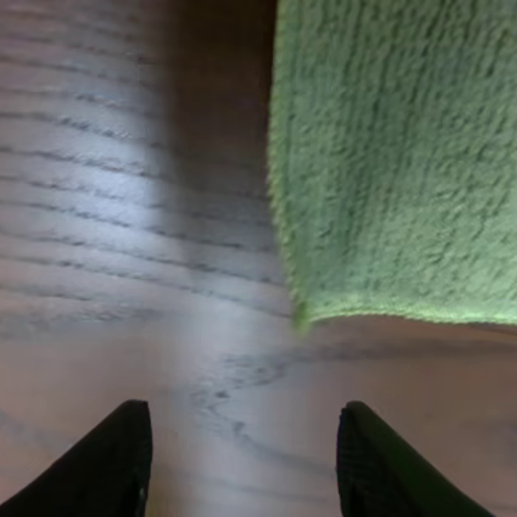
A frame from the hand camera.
Need to align with the small light-green terry cloth seen at 483,119: what's my horizontal and vertical correction (cm)? Number only. Count left and down as positive.
=> -5.5, -5.5
Forward gap along the gripper's axis between gripper tips and the small light-green terry cloth seen at 483,119 (cm)? Number only.
=> 3.5
